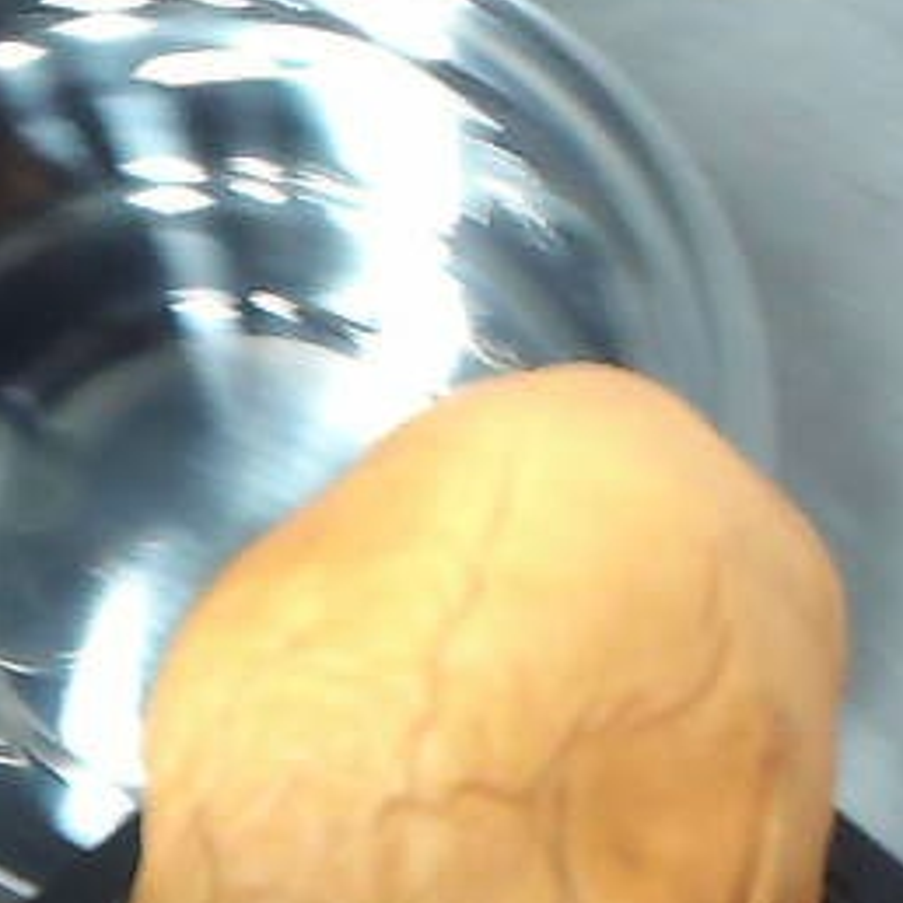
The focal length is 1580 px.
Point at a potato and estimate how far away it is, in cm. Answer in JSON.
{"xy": [491, 834], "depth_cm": 8.6}
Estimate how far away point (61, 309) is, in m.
0.41
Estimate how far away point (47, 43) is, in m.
0.36
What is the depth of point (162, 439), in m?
0.41
